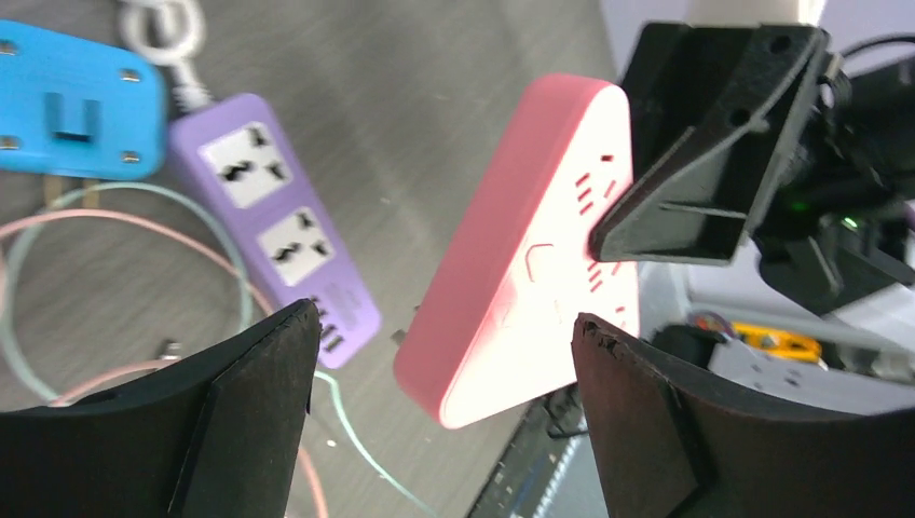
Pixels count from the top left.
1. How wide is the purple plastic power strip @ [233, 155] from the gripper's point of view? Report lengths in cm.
Roughly 5.0 cm
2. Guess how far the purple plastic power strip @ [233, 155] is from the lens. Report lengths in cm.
Roughly 22.6 cm
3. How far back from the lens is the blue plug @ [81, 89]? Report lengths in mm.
Roughly 192 mm
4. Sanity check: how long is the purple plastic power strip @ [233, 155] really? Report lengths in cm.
Roughly 15.6 cm
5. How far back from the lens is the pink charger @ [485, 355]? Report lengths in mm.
Roughly 163 mm
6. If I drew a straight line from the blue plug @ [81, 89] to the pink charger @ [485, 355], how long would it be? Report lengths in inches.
Roughly 7.8 in
